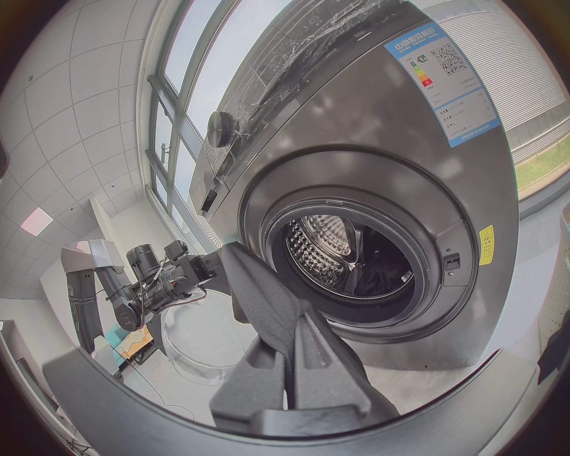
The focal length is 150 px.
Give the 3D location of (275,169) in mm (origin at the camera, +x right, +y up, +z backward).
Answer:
(-15, 84, -213)

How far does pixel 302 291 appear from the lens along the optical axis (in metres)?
0.396

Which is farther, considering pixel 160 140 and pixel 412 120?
pixel 160 140

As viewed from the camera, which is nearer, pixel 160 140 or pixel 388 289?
pixel 388 289

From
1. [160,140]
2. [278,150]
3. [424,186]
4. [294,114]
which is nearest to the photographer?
[424,186]

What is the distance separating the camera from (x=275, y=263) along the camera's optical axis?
0.358 metres

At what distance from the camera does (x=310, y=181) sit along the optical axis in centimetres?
19.8

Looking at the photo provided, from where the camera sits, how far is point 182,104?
110.4cm

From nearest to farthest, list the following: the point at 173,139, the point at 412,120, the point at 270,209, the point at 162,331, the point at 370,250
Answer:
the point at 412,120 → the point at 270,209 → the point at 162,331 → the point at 370,250 → the point at 173,139

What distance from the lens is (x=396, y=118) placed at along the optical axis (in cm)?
10.3

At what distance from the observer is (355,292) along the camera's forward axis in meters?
0.421

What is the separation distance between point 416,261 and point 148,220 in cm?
454.0

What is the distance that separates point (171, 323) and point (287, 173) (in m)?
0.493

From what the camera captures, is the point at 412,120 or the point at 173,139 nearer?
the point at 412,120

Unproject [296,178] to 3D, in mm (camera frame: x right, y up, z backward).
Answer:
(15, 68, -207)

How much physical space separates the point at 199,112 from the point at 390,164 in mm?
1683

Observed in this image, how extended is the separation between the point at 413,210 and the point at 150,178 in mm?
4363

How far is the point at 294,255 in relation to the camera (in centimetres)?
43.2

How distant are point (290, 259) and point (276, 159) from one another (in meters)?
0.285

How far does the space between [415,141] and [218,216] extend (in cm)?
40.2

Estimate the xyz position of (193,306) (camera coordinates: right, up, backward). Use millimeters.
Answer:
(-245, -210, -347)

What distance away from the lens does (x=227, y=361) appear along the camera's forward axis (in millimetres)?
368

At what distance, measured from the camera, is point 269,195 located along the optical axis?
252 millimetres
